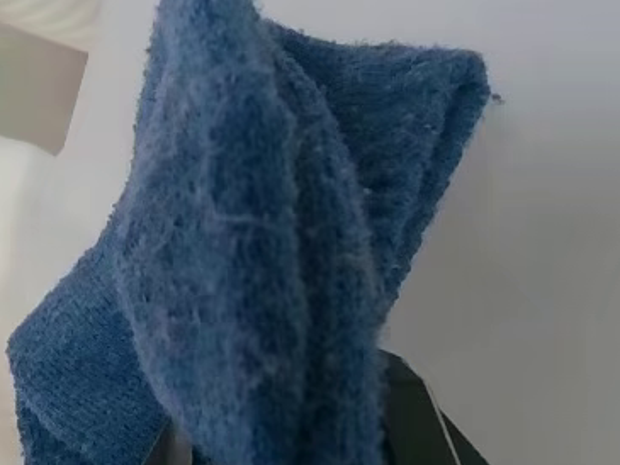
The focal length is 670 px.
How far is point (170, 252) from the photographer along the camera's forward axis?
66 millimetres

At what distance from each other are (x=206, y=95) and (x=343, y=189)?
0.02 meters

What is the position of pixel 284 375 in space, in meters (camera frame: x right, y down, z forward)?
(-0.002, 0.013, 0.059)

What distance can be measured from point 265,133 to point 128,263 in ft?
0.08

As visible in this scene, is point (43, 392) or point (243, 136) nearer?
point (243, 136)

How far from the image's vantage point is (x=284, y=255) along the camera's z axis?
0.06 m

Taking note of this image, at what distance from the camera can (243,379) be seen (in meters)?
0.06

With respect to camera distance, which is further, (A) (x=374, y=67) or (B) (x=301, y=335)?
(A) (x=374, y=67)

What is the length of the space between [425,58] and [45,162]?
195mm

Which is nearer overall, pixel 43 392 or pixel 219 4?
pixel 219 4

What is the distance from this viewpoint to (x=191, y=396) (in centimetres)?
6.3

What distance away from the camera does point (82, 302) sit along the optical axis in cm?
10.7

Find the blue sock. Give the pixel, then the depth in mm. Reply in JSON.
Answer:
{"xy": [245, 314], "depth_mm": 59}

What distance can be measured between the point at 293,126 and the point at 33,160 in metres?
0.21

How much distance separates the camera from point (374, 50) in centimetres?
10.1

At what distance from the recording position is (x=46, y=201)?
24.8cm

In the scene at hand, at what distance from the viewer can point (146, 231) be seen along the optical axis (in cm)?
7.0

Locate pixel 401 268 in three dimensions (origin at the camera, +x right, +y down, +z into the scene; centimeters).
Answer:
(1.1, 0.5, 8.6)
